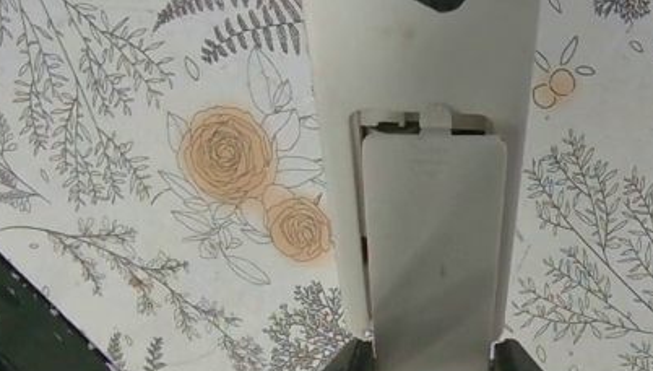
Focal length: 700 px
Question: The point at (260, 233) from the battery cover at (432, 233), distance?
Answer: 7.0 in.

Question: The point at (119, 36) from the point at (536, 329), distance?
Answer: 8.0 in.

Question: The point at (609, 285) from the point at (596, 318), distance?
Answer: 0.6 in.

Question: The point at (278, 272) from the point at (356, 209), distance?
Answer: 7.0 in.

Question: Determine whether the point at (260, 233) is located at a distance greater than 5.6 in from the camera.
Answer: Yep.

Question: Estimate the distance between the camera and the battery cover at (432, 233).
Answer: 5.0 in.

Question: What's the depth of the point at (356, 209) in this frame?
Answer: 5.0 in.

